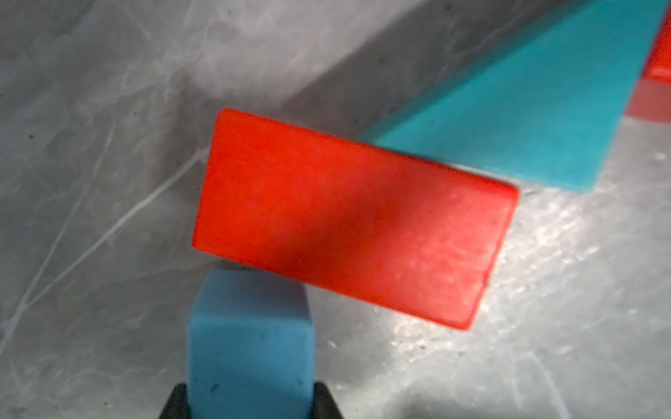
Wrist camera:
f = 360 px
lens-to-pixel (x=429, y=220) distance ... 7.6 centimetres.
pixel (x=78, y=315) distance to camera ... 10.6 centimetres.
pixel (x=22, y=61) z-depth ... 9.1 centimetres.
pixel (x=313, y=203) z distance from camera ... 7.4 centimetres.
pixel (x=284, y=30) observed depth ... 9.4 centimetres.
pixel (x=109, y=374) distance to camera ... 11.0 centimetres.
